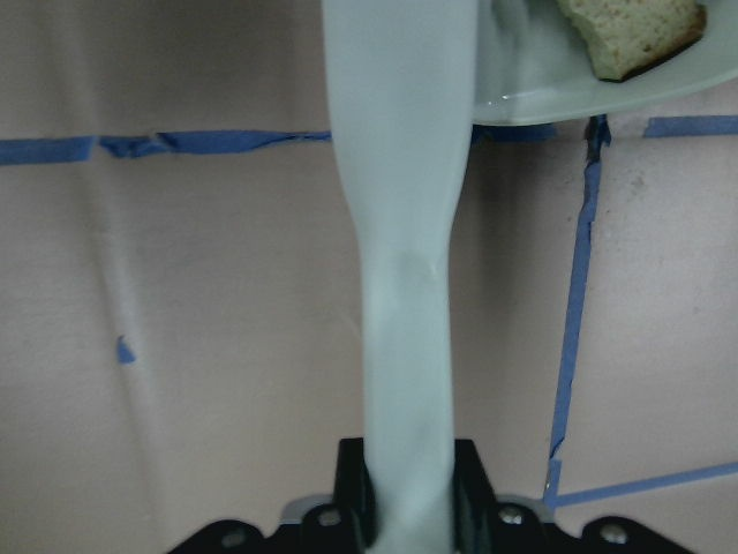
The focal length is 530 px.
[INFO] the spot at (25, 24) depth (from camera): 20.6 cm
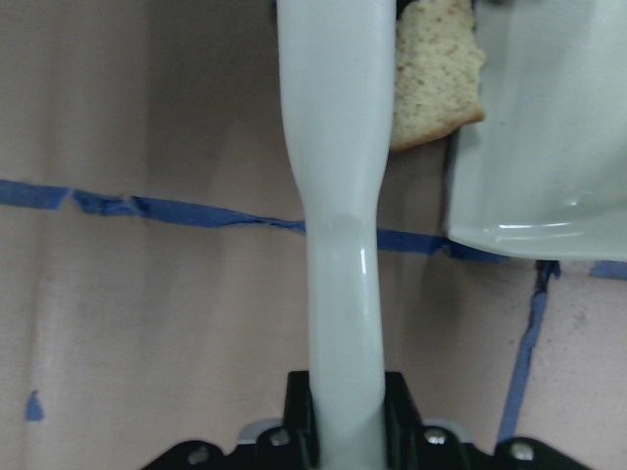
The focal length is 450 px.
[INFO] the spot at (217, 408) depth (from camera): 21.9 cm
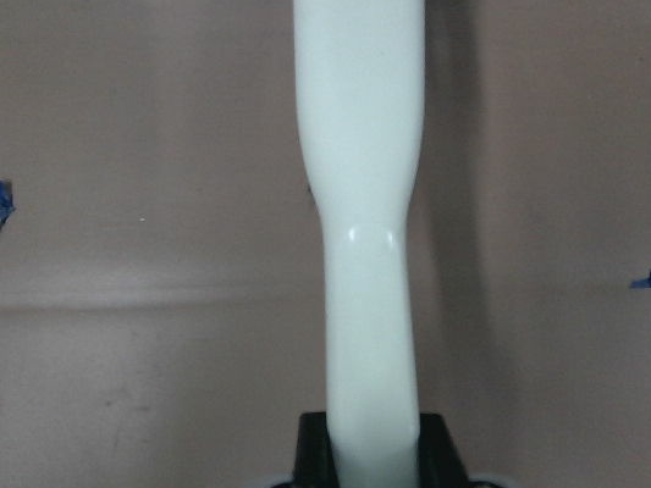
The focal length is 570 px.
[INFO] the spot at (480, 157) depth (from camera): 30.4 cm
